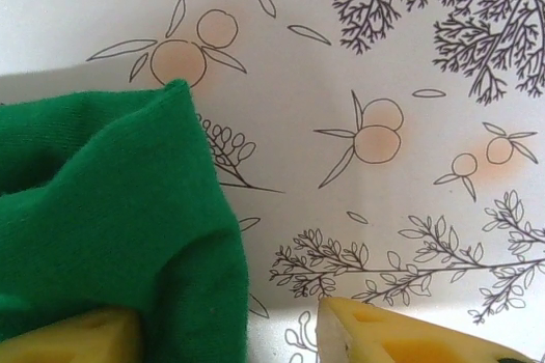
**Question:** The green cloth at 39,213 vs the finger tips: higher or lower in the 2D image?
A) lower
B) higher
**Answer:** B

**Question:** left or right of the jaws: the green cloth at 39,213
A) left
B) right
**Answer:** A

